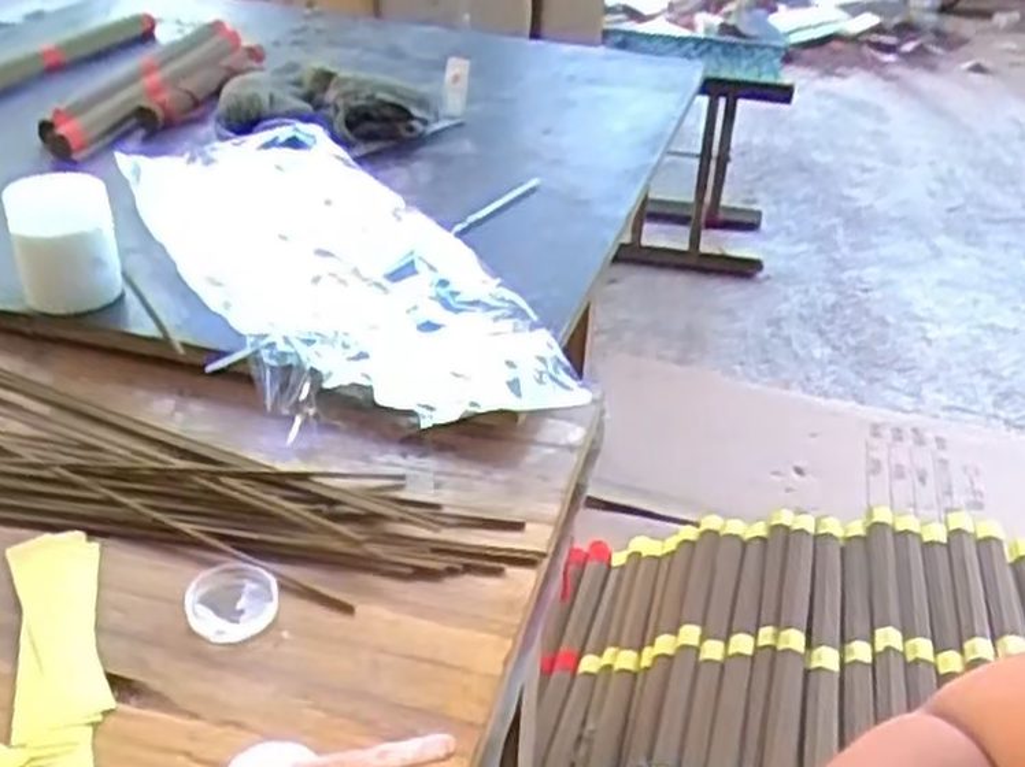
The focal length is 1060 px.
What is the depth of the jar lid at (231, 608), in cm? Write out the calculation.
Opposite edges: (183, 603), (279, 603)
Physical size ~ 4.1 cm
Size in the image = 279 - 183 = 96 px
Distance from the camera = focal length * physical size / size in the image = 1060 * 4.1 / 96 = 45.3 cm
